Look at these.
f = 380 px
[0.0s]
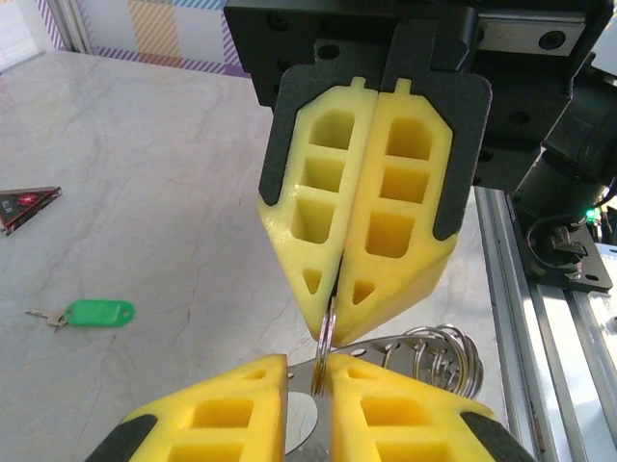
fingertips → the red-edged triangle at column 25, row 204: 15in
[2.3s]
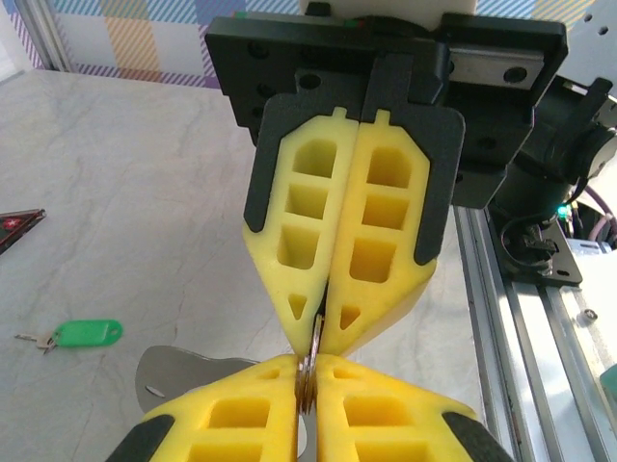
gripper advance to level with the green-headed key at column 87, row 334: 6in
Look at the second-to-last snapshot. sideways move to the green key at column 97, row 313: left 6in
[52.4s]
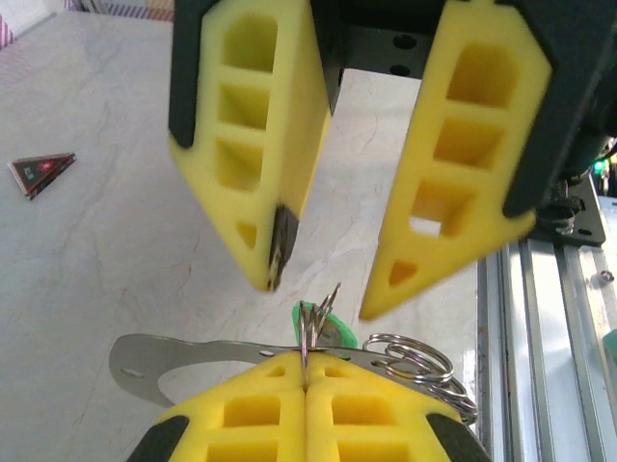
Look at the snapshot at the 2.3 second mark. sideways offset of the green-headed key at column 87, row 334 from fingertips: left 7in
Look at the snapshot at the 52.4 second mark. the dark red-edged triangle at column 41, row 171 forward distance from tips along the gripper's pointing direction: 12in
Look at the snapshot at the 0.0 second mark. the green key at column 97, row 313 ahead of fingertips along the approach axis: 6in
